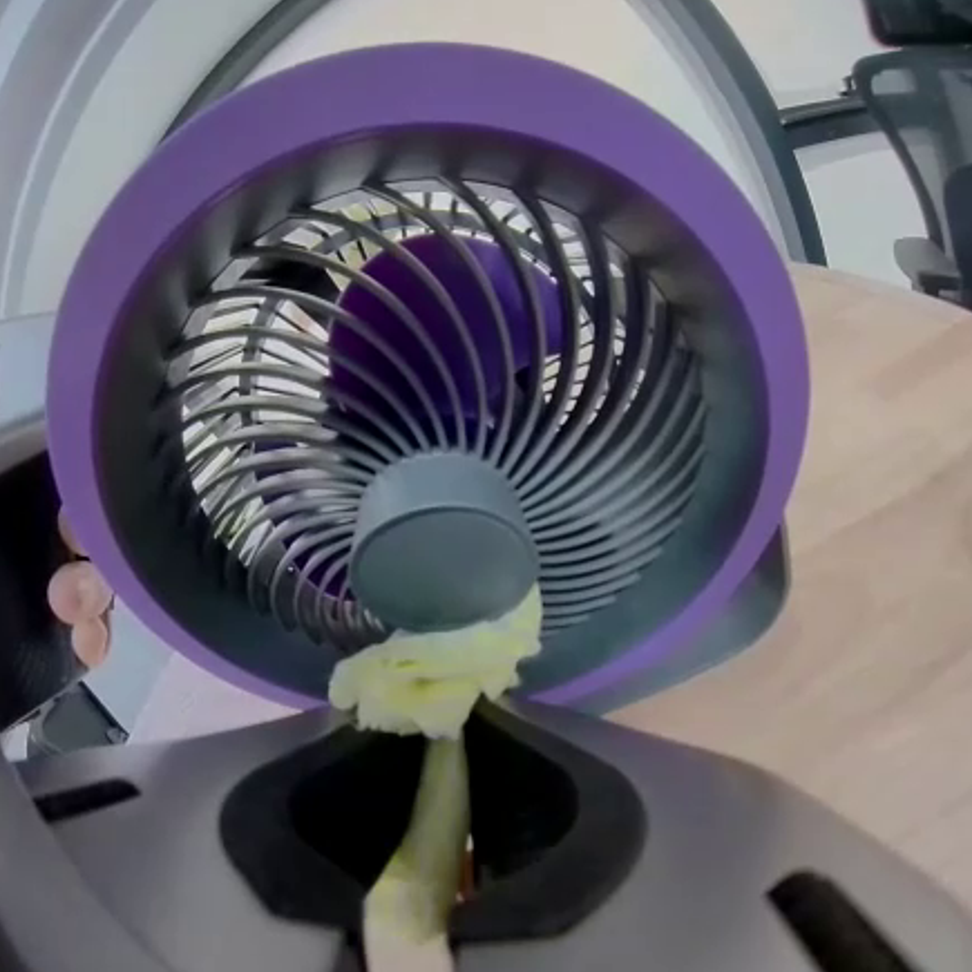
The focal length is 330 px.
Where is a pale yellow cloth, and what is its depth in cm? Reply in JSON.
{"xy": [421, 682], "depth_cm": 7.9}
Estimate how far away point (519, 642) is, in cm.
8.4
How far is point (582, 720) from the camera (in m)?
0.063
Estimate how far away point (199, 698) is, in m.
0.396
